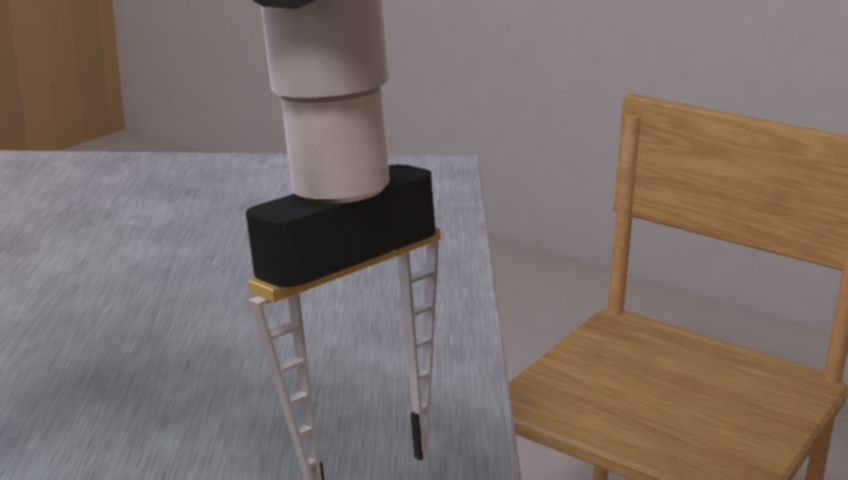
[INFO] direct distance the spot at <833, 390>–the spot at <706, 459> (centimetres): 30
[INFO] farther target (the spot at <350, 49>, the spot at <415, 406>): spot at <415, 406>
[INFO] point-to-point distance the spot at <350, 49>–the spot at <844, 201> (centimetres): 139
